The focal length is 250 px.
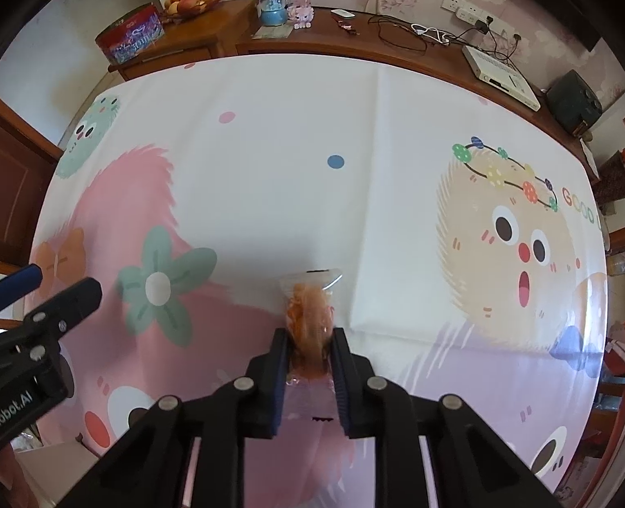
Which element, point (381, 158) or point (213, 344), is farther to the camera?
point (381, 158)

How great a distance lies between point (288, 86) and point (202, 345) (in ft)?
0.66

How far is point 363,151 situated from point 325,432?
0.18m

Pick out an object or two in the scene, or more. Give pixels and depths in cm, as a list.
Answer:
- table [287, 132]: 16.0 cm
- packet [309, 316]: 10.5 cm

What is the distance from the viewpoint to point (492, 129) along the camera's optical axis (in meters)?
0.17

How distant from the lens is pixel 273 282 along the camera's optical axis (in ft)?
0.45

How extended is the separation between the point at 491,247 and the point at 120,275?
0.859 ft

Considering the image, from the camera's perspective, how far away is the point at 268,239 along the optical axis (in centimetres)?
14.3

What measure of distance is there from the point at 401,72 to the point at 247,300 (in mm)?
235

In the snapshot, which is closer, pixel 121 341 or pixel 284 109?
pixel 121 341

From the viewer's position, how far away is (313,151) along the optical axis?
0.512 ft

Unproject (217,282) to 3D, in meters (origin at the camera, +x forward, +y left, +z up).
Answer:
(0.138, 0.055, -0.016)

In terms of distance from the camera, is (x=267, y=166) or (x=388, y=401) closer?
(x=388, y=401)

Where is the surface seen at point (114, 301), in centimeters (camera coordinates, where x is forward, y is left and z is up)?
(13.4, 14.0, -3.1)

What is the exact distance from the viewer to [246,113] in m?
0.17

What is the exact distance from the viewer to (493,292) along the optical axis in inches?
5.37

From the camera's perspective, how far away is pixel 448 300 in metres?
0.14

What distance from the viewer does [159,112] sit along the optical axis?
0.17 m
